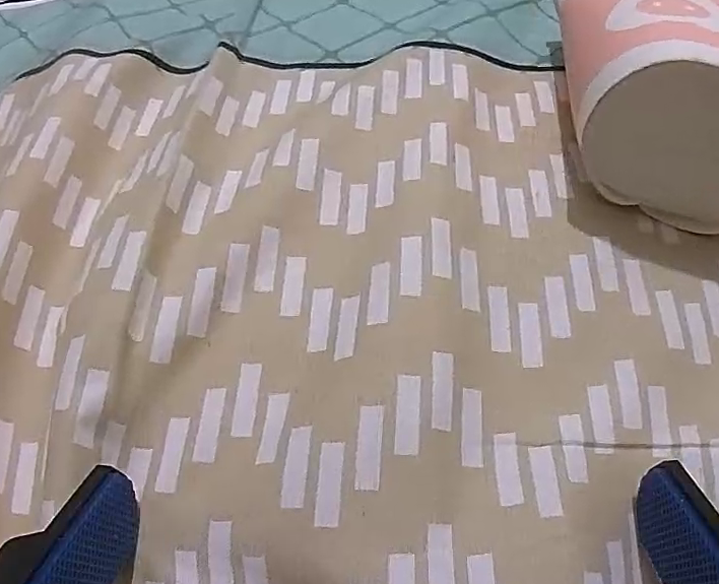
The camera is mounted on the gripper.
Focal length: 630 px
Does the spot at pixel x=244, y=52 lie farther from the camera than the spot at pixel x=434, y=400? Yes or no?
yes
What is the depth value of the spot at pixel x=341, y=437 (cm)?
12.2 cm
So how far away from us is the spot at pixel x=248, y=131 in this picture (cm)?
17.0 cm
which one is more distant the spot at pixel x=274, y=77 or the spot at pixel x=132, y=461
the spot at pixel x=274, y=77
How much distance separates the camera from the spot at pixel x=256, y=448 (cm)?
12.1 cm
